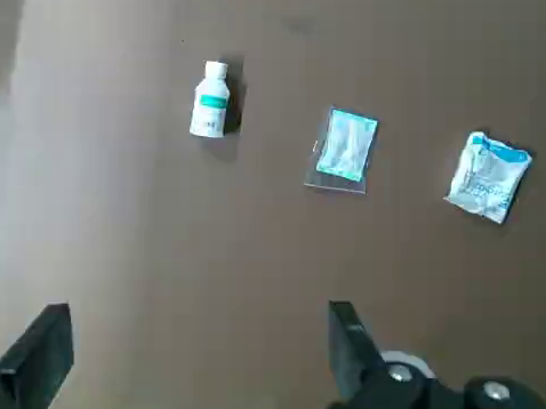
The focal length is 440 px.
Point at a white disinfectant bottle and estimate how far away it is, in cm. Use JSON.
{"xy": [211, 91], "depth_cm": 57.7}
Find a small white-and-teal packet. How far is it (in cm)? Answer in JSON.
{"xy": [352, 131], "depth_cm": 62.1}
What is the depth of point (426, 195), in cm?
63.0
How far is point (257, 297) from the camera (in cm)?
64.8
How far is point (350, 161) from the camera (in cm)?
62.6
